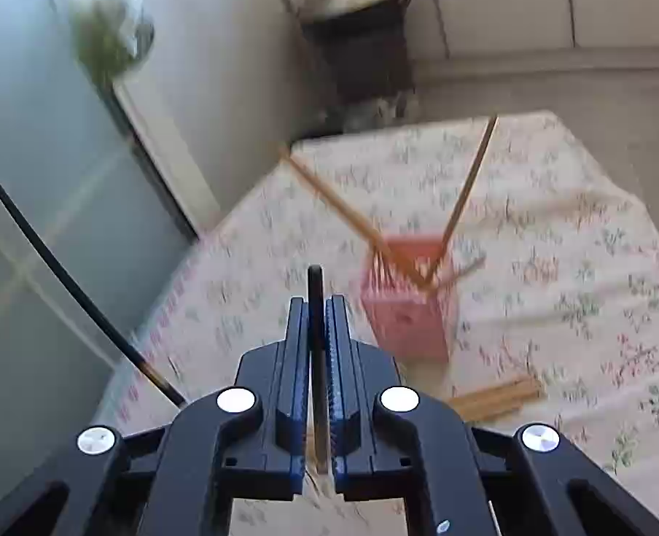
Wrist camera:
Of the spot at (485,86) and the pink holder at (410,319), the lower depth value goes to the pink holder at (410,319).
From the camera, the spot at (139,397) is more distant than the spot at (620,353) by 13.6 centimeters.
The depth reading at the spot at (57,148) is 46.5 centimeters.
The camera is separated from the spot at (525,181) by 52.3 centimeters.
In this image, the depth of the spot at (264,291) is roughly 55.2 centimeters.
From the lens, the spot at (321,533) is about 33.2 centimeters away.
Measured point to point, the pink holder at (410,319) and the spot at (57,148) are 45.2 centimeters apart.
